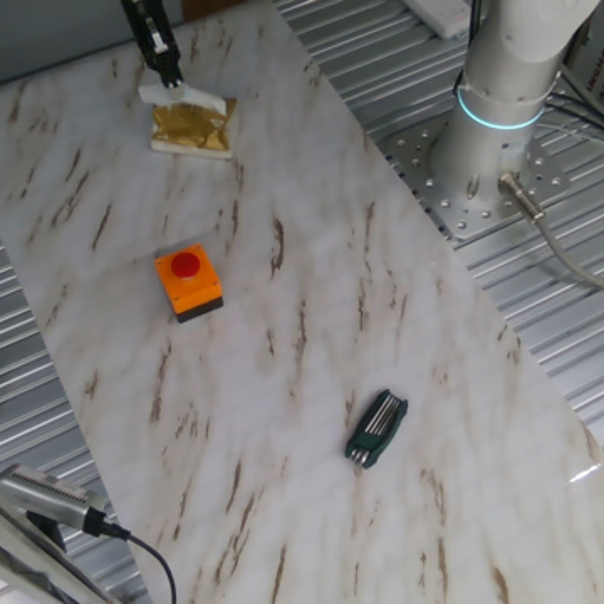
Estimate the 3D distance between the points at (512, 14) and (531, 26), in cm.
3.0
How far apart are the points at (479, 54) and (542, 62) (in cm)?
8.4
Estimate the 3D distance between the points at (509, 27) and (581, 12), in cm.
8.3
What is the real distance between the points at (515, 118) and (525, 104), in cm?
2.6
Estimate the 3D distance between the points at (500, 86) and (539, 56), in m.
0.067
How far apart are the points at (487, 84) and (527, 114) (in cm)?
8.5
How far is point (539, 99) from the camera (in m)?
1.062
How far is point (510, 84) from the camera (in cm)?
102.1
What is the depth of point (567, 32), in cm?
94.8
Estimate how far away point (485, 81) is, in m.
1.036
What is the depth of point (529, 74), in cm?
100.4
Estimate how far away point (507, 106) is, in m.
1.055
